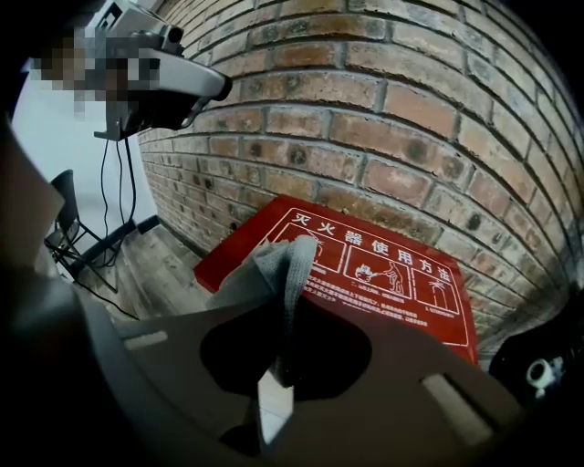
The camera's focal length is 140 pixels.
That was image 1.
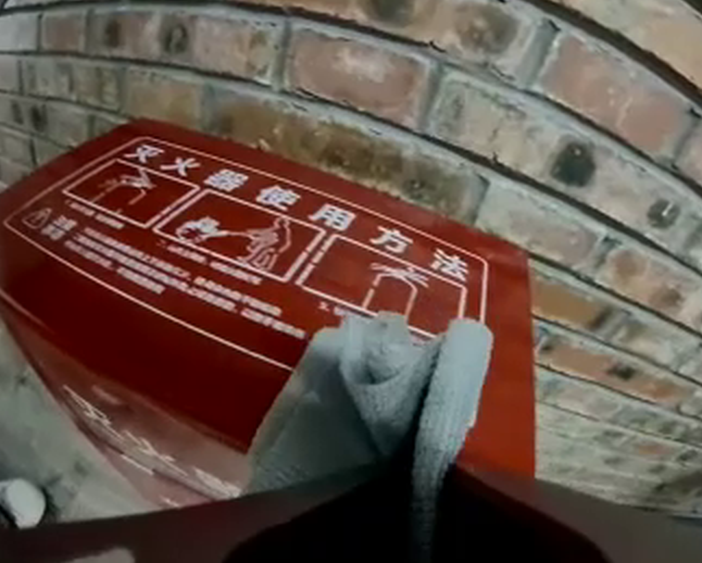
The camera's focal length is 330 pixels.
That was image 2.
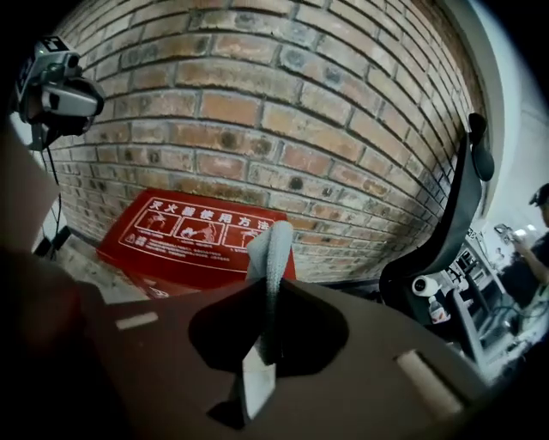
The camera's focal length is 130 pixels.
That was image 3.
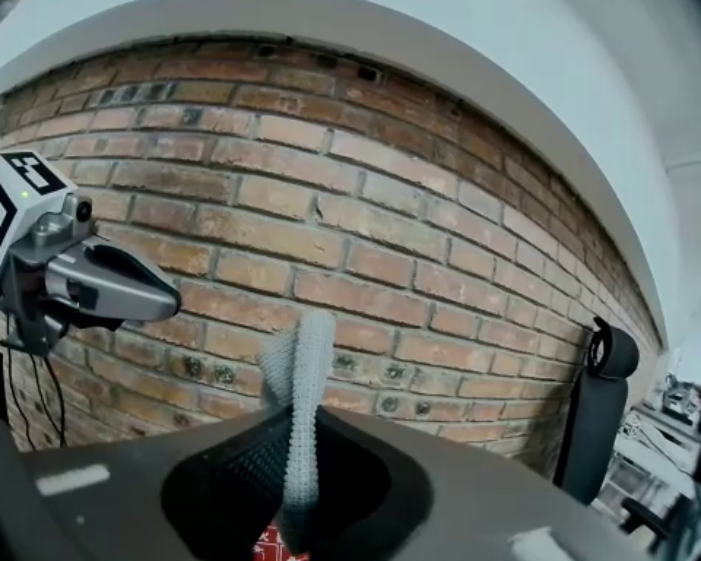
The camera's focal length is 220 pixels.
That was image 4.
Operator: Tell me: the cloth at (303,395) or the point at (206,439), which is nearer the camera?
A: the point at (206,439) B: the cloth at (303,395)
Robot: A
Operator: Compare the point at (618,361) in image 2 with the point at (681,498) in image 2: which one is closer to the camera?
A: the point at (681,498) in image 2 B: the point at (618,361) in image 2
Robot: B
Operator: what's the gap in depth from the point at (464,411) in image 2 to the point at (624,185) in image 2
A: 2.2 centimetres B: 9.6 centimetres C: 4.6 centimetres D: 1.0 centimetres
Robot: B
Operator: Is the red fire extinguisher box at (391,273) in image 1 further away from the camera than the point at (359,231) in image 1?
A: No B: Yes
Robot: A
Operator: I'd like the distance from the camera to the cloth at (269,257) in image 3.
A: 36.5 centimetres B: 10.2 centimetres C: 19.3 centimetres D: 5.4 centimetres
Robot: B
